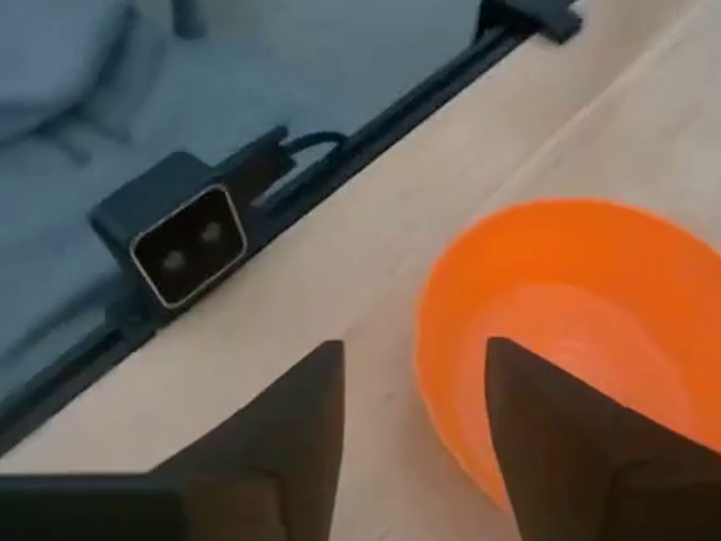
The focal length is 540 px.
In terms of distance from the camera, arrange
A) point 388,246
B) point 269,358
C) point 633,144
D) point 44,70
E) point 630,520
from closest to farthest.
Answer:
point 630,520 < point 269,358 < point 388,246 < point 633,144 < point 44,70

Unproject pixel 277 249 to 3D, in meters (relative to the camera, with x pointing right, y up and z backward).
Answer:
(-0.037, 0.009, -0.243)

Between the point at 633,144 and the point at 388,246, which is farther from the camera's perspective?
the point at 633,144

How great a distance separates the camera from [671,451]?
0.06 meters

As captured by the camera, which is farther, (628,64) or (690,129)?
(628,64)

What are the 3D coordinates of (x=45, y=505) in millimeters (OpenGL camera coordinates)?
(-21, -15, -36)

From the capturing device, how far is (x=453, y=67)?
310 millimetres

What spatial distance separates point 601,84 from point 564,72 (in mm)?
21

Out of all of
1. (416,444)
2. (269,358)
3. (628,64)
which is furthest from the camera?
(628,64)

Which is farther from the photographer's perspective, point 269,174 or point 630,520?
point 269,174

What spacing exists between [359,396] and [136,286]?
0.09 metres

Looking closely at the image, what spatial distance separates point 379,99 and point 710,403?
0.692 ft

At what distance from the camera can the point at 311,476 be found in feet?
0.23

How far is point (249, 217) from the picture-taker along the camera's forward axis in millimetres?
223

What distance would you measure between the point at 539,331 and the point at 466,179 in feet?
0.28

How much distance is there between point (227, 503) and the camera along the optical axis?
40mm

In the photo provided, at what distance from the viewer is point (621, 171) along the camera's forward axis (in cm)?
26.2

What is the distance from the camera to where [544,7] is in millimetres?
323

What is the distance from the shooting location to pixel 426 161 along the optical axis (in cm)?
26.9

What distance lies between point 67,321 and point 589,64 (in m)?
0.30

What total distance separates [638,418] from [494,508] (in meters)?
0.12

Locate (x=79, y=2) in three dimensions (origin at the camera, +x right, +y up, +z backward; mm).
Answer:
(-288, 274, -557)

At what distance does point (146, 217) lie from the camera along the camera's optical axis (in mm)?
187
